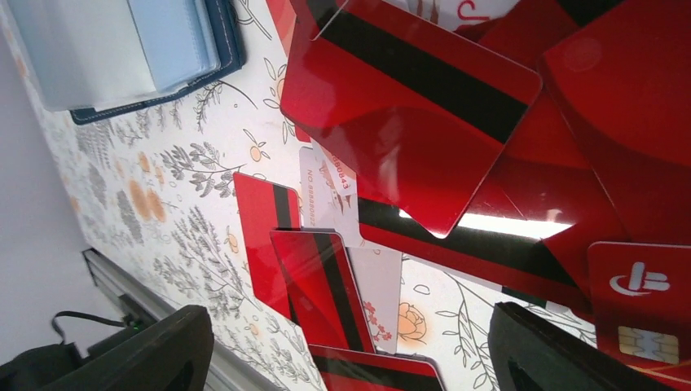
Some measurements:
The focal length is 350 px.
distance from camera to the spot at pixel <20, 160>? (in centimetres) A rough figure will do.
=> About 55 centimetres.
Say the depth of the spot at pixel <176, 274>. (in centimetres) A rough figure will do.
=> Its depth is about 32 centimetres.
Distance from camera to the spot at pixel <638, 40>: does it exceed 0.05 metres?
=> Yep
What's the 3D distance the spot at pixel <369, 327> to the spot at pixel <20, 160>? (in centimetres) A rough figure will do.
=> 67 centimetres
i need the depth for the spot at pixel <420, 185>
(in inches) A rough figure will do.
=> I'd estimate 4 inches.
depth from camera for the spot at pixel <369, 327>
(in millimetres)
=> About 158 millimetres from the camera.
